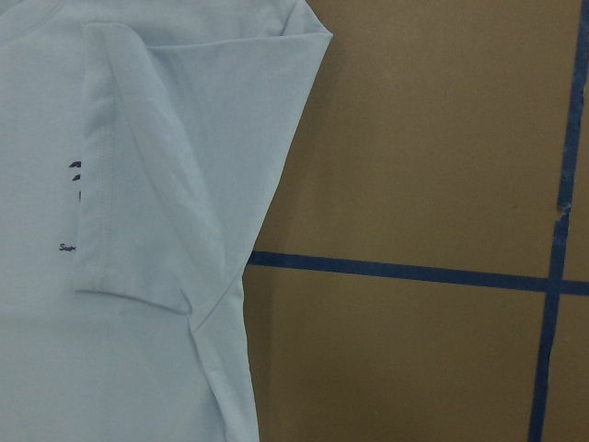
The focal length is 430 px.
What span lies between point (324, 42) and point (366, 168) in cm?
9.0

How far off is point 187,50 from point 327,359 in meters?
0.23

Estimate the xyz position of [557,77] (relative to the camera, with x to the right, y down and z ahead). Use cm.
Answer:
(17.9, -9.7, 29.1)

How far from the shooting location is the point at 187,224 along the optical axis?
0.29m

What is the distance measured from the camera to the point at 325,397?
0.30 meters

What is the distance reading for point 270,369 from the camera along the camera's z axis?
29.8cm

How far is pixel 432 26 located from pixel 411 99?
5.2 cm

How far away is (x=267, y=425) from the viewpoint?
0.30 metres

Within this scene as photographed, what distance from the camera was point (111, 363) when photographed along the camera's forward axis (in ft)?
0.96

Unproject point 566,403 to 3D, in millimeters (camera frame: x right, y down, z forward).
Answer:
(192, 130, 299)

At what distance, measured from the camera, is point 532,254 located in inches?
11.63

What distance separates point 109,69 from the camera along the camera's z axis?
0.29 metres

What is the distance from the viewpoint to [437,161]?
0.29m

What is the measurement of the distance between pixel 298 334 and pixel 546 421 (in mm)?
186

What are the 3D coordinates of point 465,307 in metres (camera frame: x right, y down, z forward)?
(0.118, 0.061, 0.297)

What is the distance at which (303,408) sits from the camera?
0.30 m

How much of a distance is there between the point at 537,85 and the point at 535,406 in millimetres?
224

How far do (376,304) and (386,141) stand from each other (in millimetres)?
113
